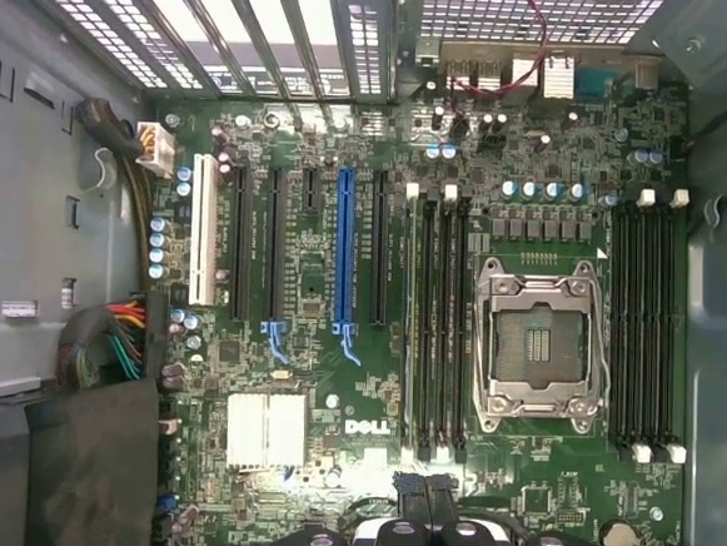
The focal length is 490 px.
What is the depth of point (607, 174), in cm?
30.3
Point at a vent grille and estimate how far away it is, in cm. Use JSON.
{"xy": [577, 21], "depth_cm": 24.7}
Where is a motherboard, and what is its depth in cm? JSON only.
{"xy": [432, 284], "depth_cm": 29.7}
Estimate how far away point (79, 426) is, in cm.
20.2
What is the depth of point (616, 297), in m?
0.298
